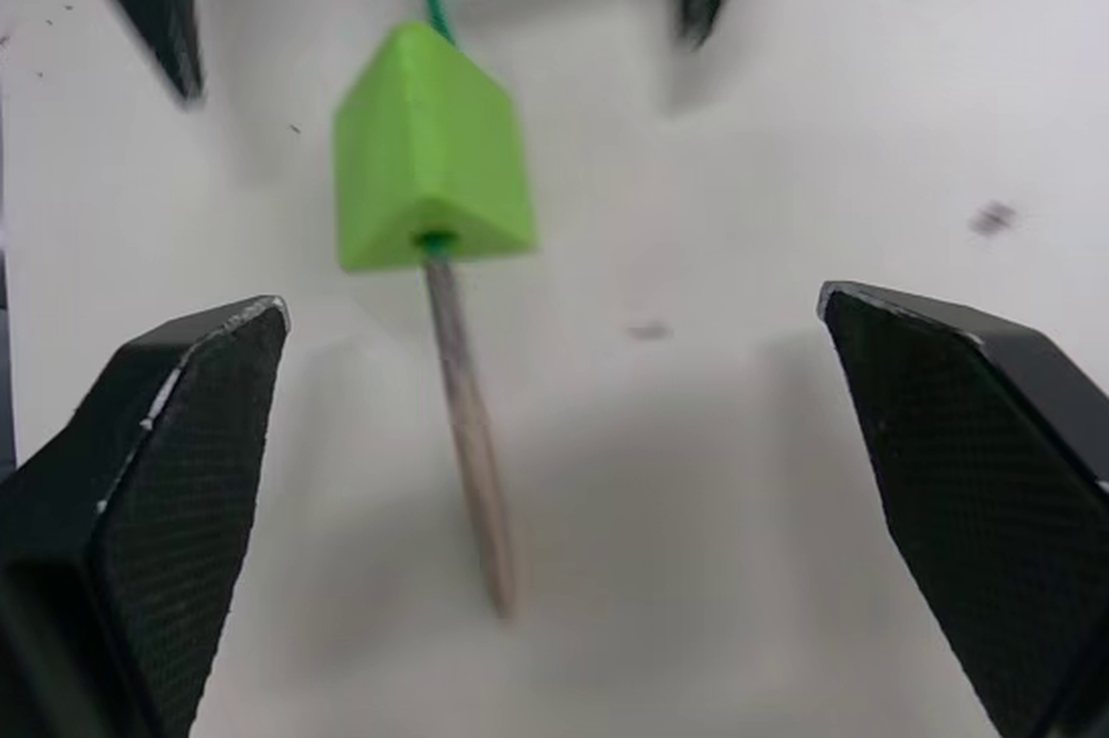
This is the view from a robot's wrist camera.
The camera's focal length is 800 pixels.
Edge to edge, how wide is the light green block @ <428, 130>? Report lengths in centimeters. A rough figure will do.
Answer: Roughly 3 centimeters.
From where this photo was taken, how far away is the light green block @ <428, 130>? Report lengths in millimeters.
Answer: Roughly 114 millimeters.
